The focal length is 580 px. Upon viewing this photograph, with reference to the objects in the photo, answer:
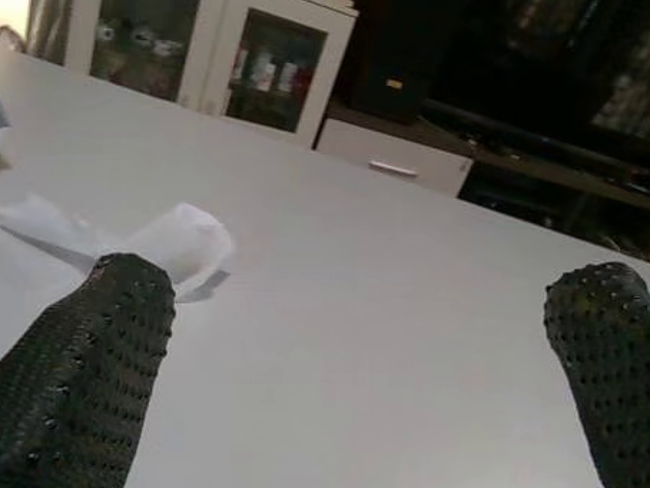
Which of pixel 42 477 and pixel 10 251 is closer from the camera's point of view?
pixel 42 477

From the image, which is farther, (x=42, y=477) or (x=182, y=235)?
(x=182, y=235)

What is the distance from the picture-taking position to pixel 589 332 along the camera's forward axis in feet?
0.28

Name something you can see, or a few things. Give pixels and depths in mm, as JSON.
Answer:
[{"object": "tissue", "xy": [152, 239], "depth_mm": 395}]

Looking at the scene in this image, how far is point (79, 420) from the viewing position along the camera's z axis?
0.07m

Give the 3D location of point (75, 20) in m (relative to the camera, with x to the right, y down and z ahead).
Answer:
(-0.548, -0.490, 1.262)

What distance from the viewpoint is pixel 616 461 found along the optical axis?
80mm

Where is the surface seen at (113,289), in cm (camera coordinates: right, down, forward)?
(-2.9, 0.6, 8.0)

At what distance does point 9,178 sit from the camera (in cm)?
46.0

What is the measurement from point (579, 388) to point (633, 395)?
0.037 feet

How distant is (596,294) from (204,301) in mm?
337

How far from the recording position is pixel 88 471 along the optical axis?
0.07m

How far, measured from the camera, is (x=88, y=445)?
66 mm

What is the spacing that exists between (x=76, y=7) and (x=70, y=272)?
1093mm

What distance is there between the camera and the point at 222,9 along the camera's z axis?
1.31m

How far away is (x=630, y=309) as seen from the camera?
0.269 feet
